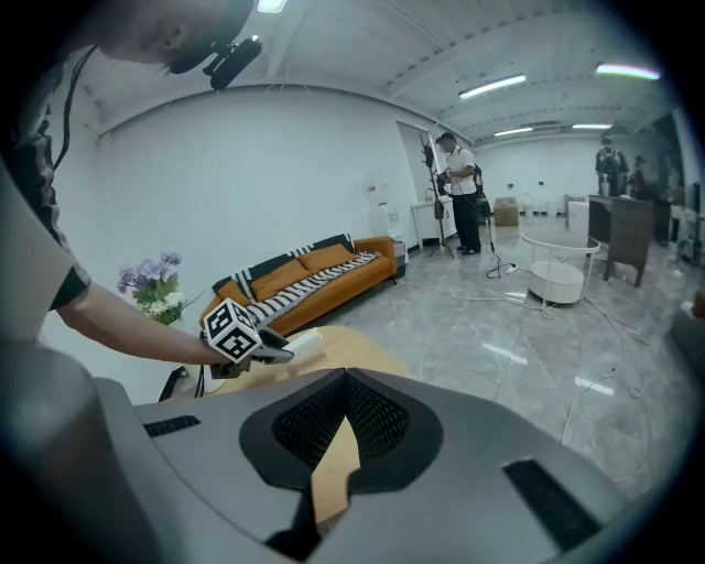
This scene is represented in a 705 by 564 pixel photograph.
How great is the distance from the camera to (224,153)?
3.707 feet

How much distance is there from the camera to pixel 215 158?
3.602ft

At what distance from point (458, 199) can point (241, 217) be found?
2.512m

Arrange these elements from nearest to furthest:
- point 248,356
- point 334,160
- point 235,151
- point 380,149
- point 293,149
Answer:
point 248,356 < point 235,151 < point 293,149 < point 334,160 < point 380,149

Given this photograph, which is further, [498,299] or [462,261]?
[462,261]

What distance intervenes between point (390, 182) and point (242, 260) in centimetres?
225.5

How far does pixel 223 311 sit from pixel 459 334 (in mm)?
1123

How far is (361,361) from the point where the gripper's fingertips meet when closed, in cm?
30.8

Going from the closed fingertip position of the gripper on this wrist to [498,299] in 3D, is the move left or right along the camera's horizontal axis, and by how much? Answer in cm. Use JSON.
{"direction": "right", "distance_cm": 115.3}

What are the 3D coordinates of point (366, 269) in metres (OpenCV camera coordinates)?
(0.164, -0.163, 1.441)

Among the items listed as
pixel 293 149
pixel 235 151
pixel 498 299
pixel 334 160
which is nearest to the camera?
pixel 498 299

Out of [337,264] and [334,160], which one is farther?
[334,160]

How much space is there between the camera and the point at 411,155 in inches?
94.40

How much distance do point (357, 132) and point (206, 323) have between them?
106.78 inches

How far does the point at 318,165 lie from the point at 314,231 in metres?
0.790

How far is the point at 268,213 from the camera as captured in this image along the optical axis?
150.0cm

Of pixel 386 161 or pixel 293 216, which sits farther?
pixel 386 161

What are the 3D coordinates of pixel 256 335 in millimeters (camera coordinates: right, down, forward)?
(-162, 84, 271)

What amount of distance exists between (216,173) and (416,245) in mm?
2950

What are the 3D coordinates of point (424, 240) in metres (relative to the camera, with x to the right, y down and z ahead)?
(1.398, -0.859, 2.806)

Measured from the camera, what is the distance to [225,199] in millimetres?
1256

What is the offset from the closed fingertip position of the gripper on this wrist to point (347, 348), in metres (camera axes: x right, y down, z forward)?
(0.007, 0.112, 0.335)

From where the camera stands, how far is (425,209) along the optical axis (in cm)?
238.7

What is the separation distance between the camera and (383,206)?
6.270 feet

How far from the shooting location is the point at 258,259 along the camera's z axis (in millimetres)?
1537

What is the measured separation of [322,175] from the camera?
1696 mm

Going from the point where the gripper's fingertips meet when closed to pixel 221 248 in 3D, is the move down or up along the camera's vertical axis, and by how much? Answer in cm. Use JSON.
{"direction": "up", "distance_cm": 42.7}
